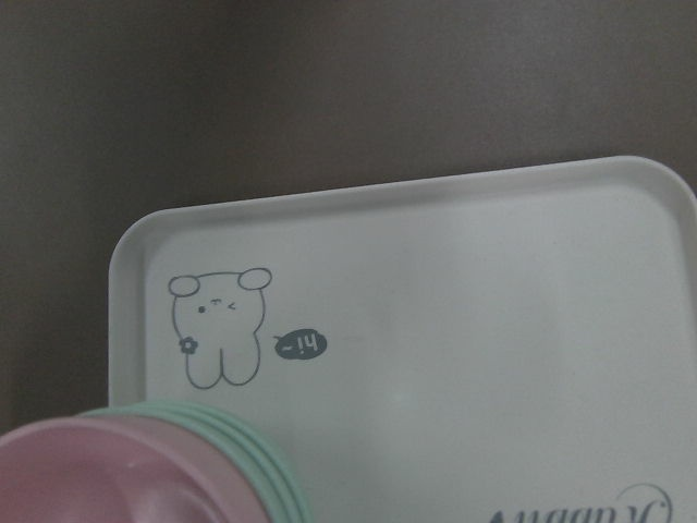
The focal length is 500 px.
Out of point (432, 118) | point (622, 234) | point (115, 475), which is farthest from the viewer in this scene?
point (432, 118)

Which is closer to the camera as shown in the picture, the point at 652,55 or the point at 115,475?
the point at 115,475

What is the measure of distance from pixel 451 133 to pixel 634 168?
9.4 cm

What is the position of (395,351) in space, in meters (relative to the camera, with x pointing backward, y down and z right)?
(-0.262, 0.048, 0.024)

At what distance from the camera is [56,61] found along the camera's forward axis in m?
0.32

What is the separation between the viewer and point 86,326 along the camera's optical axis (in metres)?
0.29

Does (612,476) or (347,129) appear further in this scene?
(347,129)

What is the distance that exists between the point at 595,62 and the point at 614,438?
195 mm

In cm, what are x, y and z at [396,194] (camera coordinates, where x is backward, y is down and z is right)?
(-27.3, -3.5, 2.5)

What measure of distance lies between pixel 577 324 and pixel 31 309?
305 millimetres

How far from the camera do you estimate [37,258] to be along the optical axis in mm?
300

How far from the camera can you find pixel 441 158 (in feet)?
0.90

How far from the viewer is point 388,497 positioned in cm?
25.2

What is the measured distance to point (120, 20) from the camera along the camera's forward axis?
317 mm

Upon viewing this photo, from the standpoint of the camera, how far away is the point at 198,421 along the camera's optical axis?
236mm

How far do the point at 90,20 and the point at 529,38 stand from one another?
270 millimetres

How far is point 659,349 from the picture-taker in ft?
0.81

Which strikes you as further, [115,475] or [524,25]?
[524,25]

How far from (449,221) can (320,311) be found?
84mm

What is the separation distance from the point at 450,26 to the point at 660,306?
0.19 m

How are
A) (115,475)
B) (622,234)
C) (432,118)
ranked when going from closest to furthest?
(115,475)
(622,234)
(432,118)

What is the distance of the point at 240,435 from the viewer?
0.778ft

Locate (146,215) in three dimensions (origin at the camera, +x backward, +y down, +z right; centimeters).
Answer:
(-29.4, -2.6, -11.9)
